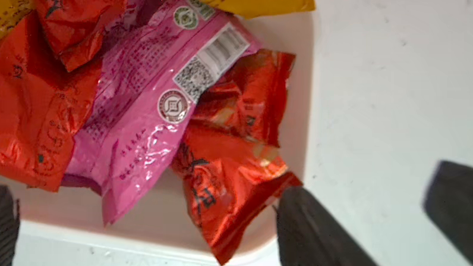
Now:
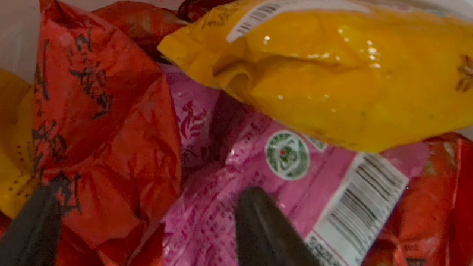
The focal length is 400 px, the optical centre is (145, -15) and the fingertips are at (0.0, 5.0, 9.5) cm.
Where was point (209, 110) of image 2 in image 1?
[138, 4]
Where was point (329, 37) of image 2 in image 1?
out of view
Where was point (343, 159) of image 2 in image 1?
[216, 26]
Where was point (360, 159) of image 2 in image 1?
[225, 29]
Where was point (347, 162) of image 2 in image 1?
[218, 27]
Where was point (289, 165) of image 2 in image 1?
[186, 22]
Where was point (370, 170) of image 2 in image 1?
[230, 34]
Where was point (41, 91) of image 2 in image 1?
out of view
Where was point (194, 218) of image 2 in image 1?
[122, 56]
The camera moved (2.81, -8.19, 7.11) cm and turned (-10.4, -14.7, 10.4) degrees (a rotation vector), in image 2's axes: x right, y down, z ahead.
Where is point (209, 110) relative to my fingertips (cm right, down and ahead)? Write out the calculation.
Match in image 1: (138, 4)
Lens distortion: small
With the camera's turn undone = (138, 4) rotated by (10.4, 14.7, -10.4) degrees = (240, -78)
Disparity in y = -78 - 110 = -188 px
Pixels from centre = -78 - (-15) = -63 px
Depth = (focal length * move down - pixels from centre * move ahead) / disparity = (400 * (-8.19) - (-63) * 7.11) / (-188) = (-3276 - (-447.93)) / (-188) = -2828.07 / (-188) = 15.0 cm
Right of the camera: about 2.4 cm
Down from the camera: about 4.4 cm
Offset = (right, down, depth) - fingertips = (2.4, 4.4, 15.0) - (0.0, 5.0, 9.5) = (2.4, -0.6, 5.5) cm
Between the fingers? no
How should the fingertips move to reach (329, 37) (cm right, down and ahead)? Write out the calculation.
Match in image 1: out of view, so can't triangulate
Depth by eye: about 9.9 cm
Right of the camera = (x - centre x) * depth / focal length = (329 - 145) * 9.9 / 400 = 4.6 cm
Down from the camera = (y - centre y) * depth / focal length = (37 - (-15)) * 9.9 / 400 = 1.3 cm
Offset = (right, down, depth) - fingertips = (4.6, 1.3, 9.9) - (0.0, 5.0, 9.5) = (4.6, -3.7, 0.4) cm
Between the fingers? no
